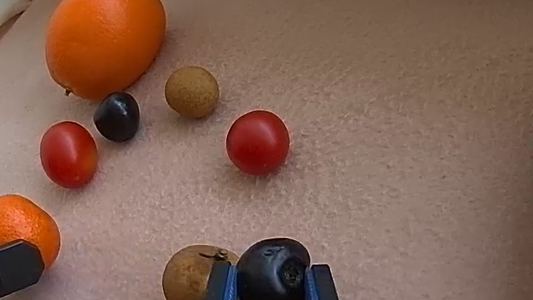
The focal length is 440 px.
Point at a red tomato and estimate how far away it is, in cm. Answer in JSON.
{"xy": [255, 138], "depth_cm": 16.8}
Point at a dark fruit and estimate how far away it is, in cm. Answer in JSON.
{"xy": [271, 270], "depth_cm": 11.9}
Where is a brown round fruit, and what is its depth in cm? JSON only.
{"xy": [188, 270], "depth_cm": 13.9}
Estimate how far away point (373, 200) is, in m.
0.157
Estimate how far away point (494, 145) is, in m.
0.152
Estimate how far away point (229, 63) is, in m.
0.225
